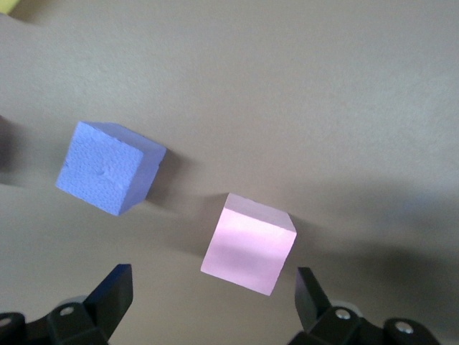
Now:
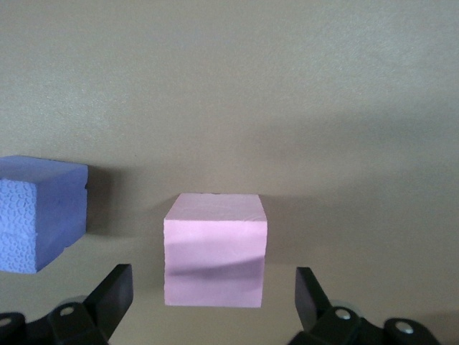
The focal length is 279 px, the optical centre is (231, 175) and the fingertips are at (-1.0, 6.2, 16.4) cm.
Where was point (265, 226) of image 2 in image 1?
[294, 237]
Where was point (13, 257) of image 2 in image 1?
[107, 199]
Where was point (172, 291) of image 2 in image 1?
[209, 261]
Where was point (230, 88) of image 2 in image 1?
[294, 127]
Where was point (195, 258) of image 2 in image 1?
[236, 243]
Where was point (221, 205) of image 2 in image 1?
[262, 211]
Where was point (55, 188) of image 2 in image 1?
[148, 159]
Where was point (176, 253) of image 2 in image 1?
[224, 234]
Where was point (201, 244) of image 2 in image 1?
[244, 234]
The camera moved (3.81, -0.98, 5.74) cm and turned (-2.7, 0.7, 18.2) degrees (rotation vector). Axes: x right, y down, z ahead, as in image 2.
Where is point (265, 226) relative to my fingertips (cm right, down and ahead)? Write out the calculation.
Same point in image 1: (294, 237)
Lens distortion: small
With the camera's turn undone = (294, 237) rotated by (2.7, -0.7, -18.2) degrees = (304, 201)
Shift in x = 304 - 265 = 39 px
Pixels from centre = 304 - 231 = 73 px
Depth = (focal length * move right - pixels from centre * move ahead) / shift = (279 * 3.81 - 73 * 5.74) / 39 = (1062.99 - 419.02) / 39 = 643.97 / 39 = 16.5 cm
Right of the camera = (x - centre x) * depth / focal length = (265 - 231) * 16.5 / 279 = 2.0 cm
Down from the camera = (y - centre y) * depth / focal length = (226 - 175) * 16.5 / 279 = 3.0 cm
From the fingertips = (right, down, depth) - fingertips = (2.0, 3.0, 16.5) - (-1.0, 6.2, 16.4) = (3.0, -3.2, 0.1) cm
Would closing now pinch that exact spot? no
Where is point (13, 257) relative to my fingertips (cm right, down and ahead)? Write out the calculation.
Same point in image 1: (107, 199)
Lens distortion: small
With the camera's turn undone = (107, 199) rotated by (2.7, -0.7, -18.2) degrees = (115, 224)
Shift in x = 115 - 13 = 102 px
Pixels from centre = 115 - 231 = -116 px
Depth = (focal length * move right - pixels from centre * move ahead) / shift = (279 * 3.81 - (-116) * 5.74) / 102 = (1062.99 - (-665.84)) / 102 = 1728.83 / 102 = 16.9 cm
Right of the camera ≈ -13.3 cm
Down from the camera ≈ 5.1 cm
From the fingertips = (right, down, depth) - fingertips = (-13.3, 5.1, 16.9) - (-1.0, 6.2, 16.4) = (-12.3, -1.1, 0.5) cm
Would closing now pinch that exact spot? no
